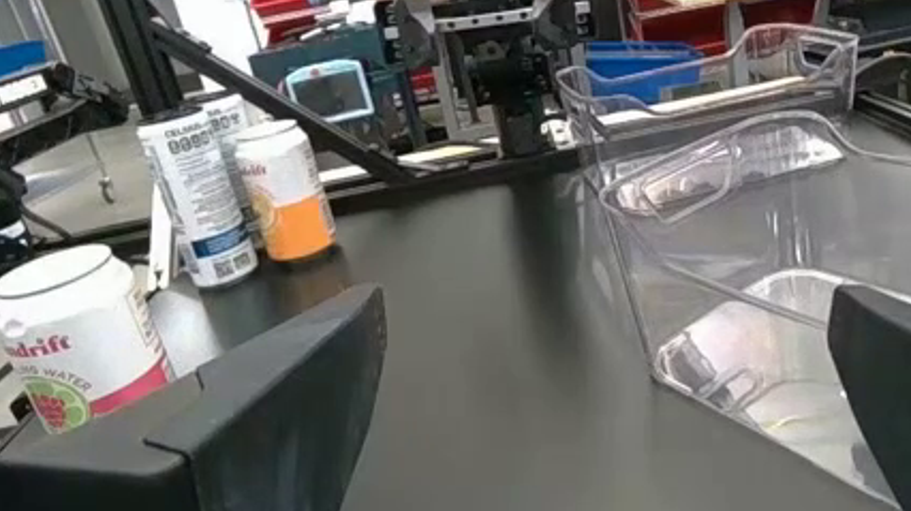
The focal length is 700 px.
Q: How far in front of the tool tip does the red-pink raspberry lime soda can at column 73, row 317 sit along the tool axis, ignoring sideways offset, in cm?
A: about 19.5 centimetres
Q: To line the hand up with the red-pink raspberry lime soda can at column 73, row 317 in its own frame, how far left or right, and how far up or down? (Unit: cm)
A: left: 24.0 centimetres; down: 11.9 centimetres
